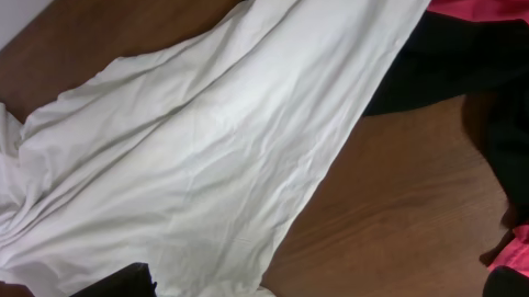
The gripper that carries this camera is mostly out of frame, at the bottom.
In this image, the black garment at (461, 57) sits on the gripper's right.
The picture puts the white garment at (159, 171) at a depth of 428 millimetres.
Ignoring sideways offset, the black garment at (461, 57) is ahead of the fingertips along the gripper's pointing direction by 257 millimetres.
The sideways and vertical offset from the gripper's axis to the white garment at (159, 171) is 193 millimetres to the left and 126 millimetres down.
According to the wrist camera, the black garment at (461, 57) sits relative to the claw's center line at 17 millimetres up.
